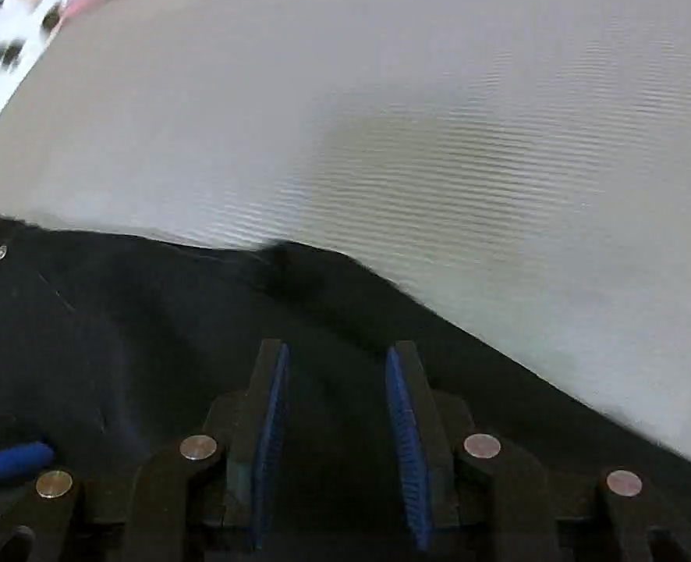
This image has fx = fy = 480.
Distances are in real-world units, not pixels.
How far is the spot at <15, 299> from the spot at <143, 436>?

0.144 m

The spot at <15, 299>: how much farther than the spot at <184, 309>?

0.047 m

Is the spot at <408, 422> more in the foreground than the spot at <235, 258>? Answer yes or no.

yes

Which is further off, the spot at <102, 212> or the spot at <143, 436>?

the spot at <102, 212>

